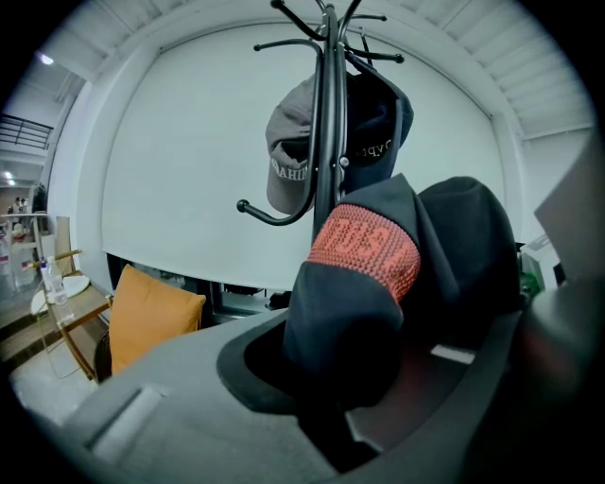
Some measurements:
How far is the spot at pixel (189, 311) from the spot at pixel (192, 270), in centimetres? Roughly is fine. Don't use digits. Answer: Twenty-eight centimetres
Give me the range from the camera to the spot at pixel (199, 141). (Unit: centimetres) Roughly is fine. Don't use digits. Answer: Forty-seven centimetres
Determine the distance from the spot at pixel (319, 180) to the spot at pixel (392, 119). (Unit: centimetres) Roughly is fine. Don't use digits. Answer: Thirteen centimetres
Would you say the spot at pixel (192, 270) sits under 76 centimetres away from the camera? Reply YES or NO. Answer: YES
